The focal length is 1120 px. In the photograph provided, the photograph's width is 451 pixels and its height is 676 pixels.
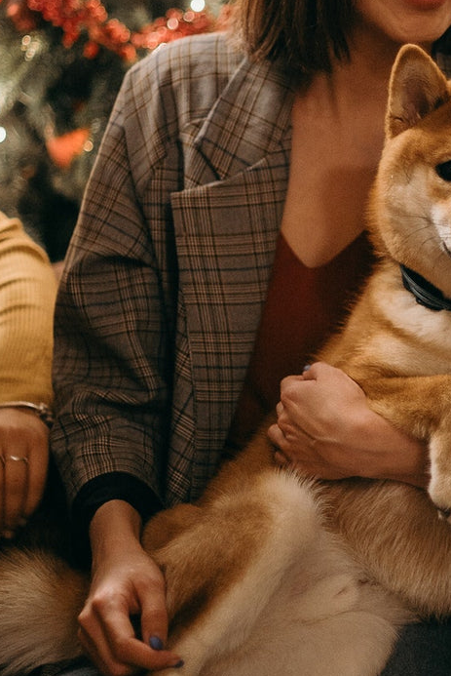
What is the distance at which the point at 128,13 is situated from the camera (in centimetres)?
273

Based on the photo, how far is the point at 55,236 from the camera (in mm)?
2899

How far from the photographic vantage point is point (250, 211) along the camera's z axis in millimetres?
1724

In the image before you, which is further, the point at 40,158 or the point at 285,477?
the point at 40,158

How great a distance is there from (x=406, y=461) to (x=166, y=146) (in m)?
0.62

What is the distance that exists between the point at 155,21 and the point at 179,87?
100 cm

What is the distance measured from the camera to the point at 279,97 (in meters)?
1.78

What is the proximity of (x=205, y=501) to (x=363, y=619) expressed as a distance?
285mm

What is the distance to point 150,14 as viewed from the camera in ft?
9.08

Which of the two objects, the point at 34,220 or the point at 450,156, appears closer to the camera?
the point at 450,156

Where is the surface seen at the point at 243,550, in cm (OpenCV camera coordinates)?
(3, 29, 157)

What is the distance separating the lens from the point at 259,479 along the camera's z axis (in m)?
1.64

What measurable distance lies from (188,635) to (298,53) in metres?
0.89

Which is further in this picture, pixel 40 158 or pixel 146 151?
pixel 40 158

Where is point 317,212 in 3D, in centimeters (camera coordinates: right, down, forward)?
(15, -20, 180)

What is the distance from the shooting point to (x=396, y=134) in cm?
165

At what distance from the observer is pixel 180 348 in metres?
1.74

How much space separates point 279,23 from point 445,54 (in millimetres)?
317

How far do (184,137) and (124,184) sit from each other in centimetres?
12

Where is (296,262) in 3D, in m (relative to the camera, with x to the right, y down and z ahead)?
(0.11, -0.12, 1.79)

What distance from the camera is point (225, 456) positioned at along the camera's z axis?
181 cm
